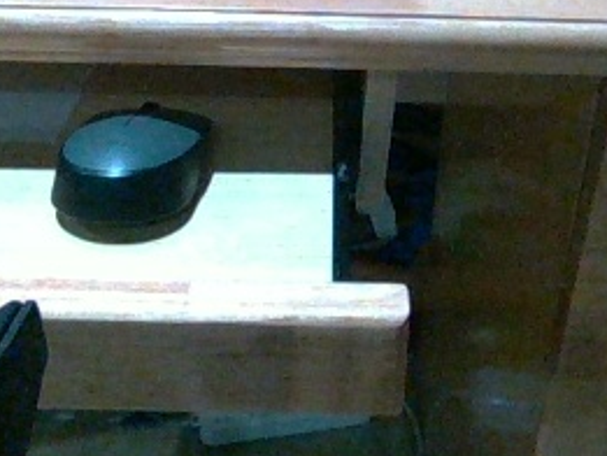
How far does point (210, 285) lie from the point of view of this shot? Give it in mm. 333
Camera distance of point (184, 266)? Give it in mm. 369
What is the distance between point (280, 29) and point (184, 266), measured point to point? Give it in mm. 103
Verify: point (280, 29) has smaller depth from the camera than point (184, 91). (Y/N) Y
